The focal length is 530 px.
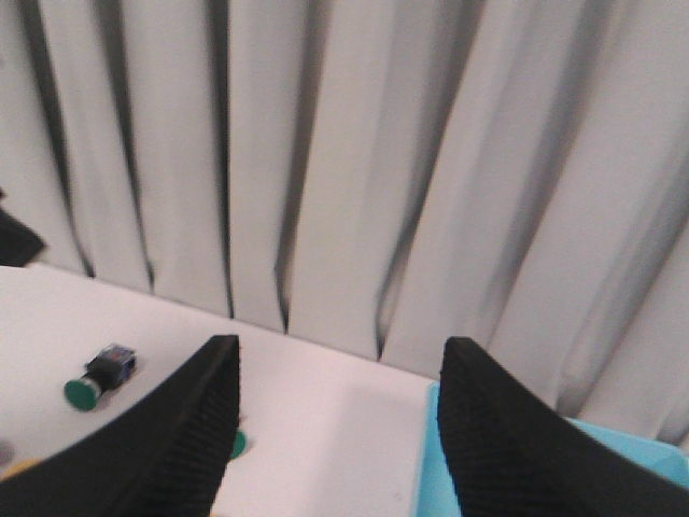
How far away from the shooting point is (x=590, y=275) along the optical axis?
1.702 feet

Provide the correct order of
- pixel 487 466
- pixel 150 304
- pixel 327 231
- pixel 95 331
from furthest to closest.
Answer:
pixel 150 304 → pixel 95 331 → pixel 327 231 → pixel 487 466

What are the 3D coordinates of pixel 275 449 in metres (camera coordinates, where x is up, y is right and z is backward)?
(-0.215, -0.070, -0.563)

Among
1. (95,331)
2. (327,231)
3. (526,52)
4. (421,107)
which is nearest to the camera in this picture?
(526,52)

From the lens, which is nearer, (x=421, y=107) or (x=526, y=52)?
(x=526, y=52)

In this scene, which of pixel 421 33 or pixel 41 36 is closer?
pixel 421 33

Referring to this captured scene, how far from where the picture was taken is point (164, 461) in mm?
69

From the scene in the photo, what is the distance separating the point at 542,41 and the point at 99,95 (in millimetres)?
448

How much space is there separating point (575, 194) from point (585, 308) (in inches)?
5.04

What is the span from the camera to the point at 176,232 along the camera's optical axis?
66.2 cm

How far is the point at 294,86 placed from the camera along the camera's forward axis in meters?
0.529

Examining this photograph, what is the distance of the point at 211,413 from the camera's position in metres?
0.092

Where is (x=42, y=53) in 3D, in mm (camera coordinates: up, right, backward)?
(217, -336, -602)

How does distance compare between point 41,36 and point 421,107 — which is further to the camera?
point 41,36

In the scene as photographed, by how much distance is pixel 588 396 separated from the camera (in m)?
0.633

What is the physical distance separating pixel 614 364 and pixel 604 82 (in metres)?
0.311

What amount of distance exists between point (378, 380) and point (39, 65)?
21.43 inches

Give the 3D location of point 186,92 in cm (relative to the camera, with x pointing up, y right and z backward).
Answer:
(15.9, -16.0, -55.2)

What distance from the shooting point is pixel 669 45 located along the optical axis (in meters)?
0.406

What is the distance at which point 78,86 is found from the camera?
0.573 meters

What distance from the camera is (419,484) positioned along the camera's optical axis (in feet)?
1.426

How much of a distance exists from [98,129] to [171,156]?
0.089 meters

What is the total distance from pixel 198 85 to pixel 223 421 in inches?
19.93
